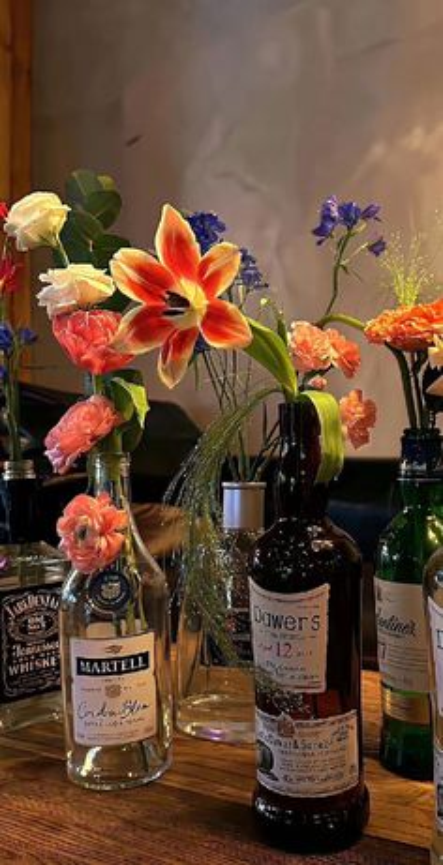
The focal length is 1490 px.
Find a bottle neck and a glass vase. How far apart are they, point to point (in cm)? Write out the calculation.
Bottle neck: pixel (299, 464), depth ~ 102.8 cm
Glass vase: pixel (117, 657), depth ~ 112.8 cm
Offset in the image plane ~ 19.9 cm
Depth offset = 112.8 - 102.8 = 10.0 cm
Straight-line distance = sqrt(offset in the image plane**2 + depth offset**2) = sqrt(19.9**2 + 10.0**2) = 22.3 cm
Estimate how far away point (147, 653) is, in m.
1.145
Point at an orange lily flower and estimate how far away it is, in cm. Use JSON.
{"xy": [177, 297], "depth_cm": 100.8}
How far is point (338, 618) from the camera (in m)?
1.019
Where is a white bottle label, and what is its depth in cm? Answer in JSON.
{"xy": [113, 689], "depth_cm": 112.5}
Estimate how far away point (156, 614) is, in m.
1.171
